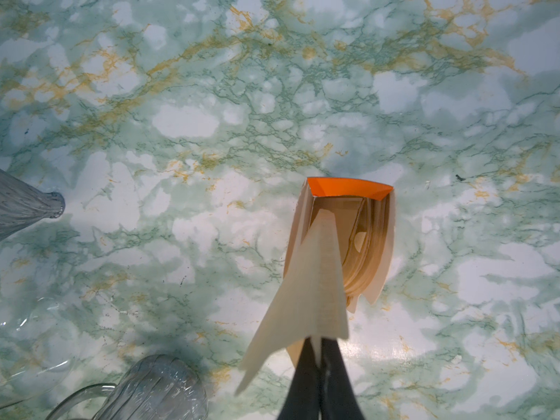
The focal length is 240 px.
Given the surface at <496, 274> and the surface at <337, 358>, return the one closer to the camera.
[A] the surface at <337, 358>
[B] the surface at <496, 274>
A

Tell me how far into the scene the surface at <454, 216> sits, measured from the camera.
[A] 212 millimetres
[B] 133 millimetres
[C] 84 millimetres
[D] 338 millimetres
A

In the actual world, the surface at <337, 358> is how far from the surface at <227, 202>?
[A] 423 millimetres
[B] 236 millimetres
[C] 1363 millimetres
[D] 760 millimetres
B

Where along the depth axis is the surface at <227, 202>, counting from the camera?
[A] 585 millimetres
[B] 285 millimetres
[C] 139 millimetres
B

Let me know the depth of the surface at <530, 41>.
[A] 88 millimetres
[B] 188 millimetres
B

Where along the depth axis is the surface at <426, 57>, counting from the camera?
[A] 217 millimetres
[B] 355 millimetres
A

Any idea how far the surface at <454, 216> is from the surface at <530, 41>?
[A] 396 millimetres
[B] 592 millimetres
[C] 178 millimetres
[D] 265 millimetres
C

